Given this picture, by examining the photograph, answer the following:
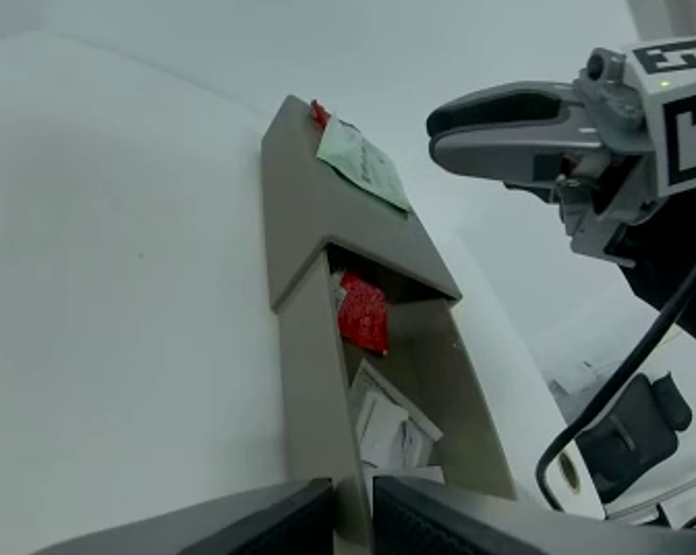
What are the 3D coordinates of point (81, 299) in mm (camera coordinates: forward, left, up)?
(122, 125, -6)

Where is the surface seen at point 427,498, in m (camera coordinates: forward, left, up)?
(0.081, -0.025, -0.069)

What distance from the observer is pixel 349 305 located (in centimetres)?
20.5

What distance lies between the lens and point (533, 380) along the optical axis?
1.376ft

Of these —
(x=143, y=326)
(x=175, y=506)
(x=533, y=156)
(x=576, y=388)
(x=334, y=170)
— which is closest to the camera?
(x=175, y=506)

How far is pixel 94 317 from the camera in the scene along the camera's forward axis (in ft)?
0.398

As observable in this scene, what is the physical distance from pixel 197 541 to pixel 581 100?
0.942 feet

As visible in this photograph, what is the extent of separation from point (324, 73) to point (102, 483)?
49.2cm

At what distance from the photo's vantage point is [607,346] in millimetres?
1421

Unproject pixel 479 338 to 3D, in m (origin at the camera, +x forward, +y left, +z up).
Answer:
(0.376, -0.169, -0.075)

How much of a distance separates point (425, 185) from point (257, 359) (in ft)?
1.703

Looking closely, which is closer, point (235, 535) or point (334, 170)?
point (235, 535)

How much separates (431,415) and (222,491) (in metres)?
0.142

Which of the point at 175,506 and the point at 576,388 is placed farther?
the point at 576,388

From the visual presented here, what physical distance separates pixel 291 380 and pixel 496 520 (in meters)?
0.114

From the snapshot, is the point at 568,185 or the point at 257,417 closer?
the point at 257,417

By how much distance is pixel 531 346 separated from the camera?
129.8 cm

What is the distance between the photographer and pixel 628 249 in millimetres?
192

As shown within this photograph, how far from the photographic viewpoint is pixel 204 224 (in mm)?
209

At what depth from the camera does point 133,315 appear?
13.5 centimetres

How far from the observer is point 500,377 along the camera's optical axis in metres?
0.343

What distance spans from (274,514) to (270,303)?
13.5 cm

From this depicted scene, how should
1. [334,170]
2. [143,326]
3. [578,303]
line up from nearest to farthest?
[143,326]
[334,170]
[578,303]
